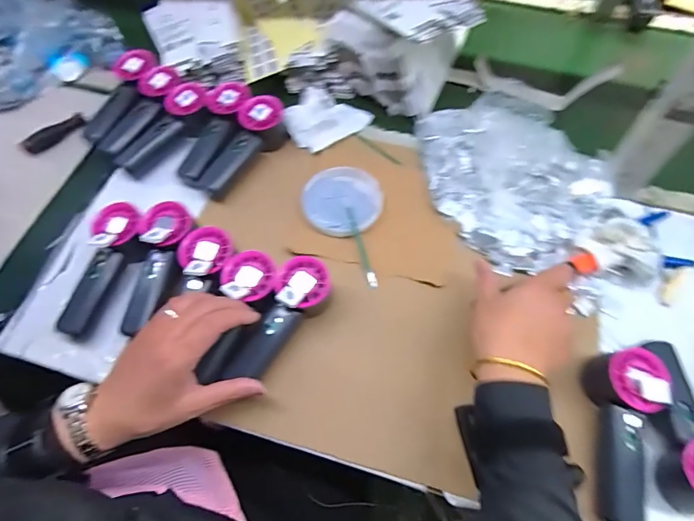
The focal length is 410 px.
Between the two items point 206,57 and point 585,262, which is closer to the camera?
point 585,262

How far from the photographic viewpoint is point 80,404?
1.187 ft

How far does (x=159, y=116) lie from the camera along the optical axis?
60.0 cm

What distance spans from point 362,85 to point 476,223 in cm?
29.9

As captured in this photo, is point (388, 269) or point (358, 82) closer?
point (388, 269)

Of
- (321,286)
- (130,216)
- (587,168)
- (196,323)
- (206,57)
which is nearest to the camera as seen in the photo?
(196,323)

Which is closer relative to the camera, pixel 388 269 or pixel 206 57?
pixel 388 269

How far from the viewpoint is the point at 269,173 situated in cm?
59.2

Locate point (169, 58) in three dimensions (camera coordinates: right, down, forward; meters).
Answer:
(-0.276, -0.315, 0.649)

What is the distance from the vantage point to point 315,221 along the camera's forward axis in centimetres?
52.4

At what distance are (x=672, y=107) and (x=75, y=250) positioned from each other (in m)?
0.708

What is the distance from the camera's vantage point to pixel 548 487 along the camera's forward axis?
27.1 centimetres

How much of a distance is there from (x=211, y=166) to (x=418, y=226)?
287 mm

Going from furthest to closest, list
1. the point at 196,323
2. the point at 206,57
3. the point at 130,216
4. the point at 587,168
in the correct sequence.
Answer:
the point at 206,57
the point at 587,168
the point at 130,216
the point at 196,323

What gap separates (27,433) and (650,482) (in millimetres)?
554

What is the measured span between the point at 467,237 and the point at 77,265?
1.603 ft

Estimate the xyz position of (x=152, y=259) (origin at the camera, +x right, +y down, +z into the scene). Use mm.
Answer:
(-222, -1, 478)

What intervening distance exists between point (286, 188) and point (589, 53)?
2.169 ft

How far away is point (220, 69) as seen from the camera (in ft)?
2.132

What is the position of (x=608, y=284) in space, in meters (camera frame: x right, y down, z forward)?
(0.316, 0.029, 0.474)

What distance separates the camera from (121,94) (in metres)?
0.613

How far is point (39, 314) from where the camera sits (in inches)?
19.39

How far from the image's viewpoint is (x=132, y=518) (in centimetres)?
27.4
